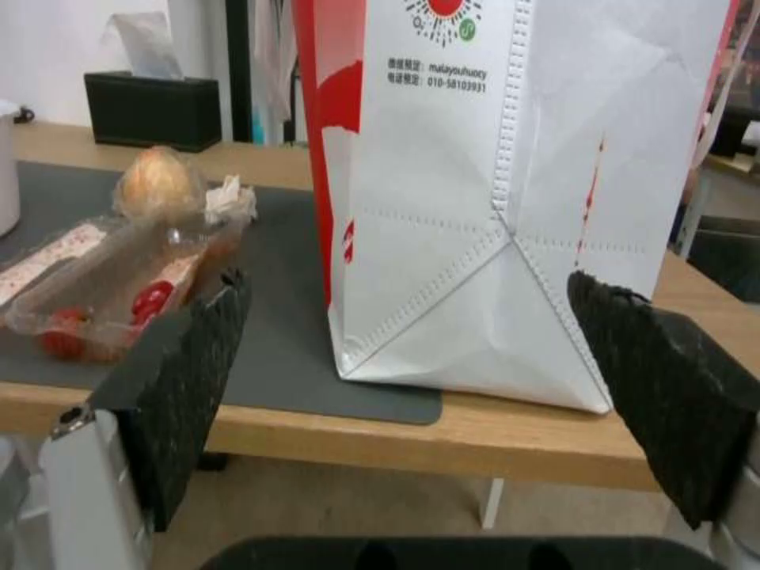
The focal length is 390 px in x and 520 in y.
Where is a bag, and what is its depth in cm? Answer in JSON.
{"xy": [503, 147], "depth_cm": 22.8}
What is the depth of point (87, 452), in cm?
6.2
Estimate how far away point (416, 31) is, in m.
0.220
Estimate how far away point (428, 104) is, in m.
0.228
